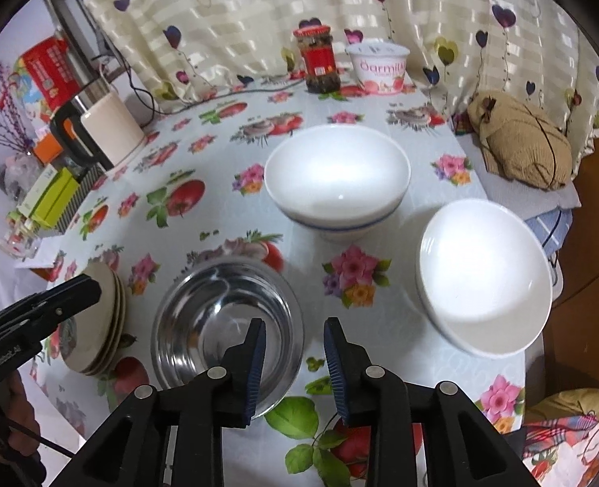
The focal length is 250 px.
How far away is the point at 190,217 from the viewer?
0.289 metres

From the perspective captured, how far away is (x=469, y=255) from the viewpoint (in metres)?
0.159

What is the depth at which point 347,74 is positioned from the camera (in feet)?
1.466

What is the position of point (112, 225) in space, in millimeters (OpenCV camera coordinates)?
(-321, -39, 337)

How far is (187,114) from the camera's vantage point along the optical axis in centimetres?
51.5

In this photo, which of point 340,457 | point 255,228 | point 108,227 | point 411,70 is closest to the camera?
point 340,457

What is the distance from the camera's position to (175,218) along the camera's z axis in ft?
0.968

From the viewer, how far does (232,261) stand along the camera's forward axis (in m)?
0.186

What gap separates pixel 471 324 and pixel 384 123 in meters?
0.285

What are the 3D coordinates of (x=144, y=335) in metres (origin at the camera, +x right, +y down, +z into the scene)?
(-0.167, 0.096, 0.213)

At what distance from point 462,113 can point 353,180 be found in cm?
55.1

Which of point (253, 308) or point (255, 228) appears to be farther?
point (255, 228)

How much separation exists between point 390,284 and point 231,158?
0.276 metres

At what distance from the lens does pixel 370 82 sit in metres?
0.357

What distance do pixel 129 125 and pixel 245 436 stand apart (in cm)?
63.0

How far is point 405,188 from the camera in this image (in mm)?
151

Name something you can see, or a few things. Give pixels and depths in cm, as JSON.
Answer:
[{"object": "steel bowl", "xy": [212, 322], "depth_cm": 20.7}]

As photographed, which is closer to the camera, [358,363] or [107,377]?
[358,363]
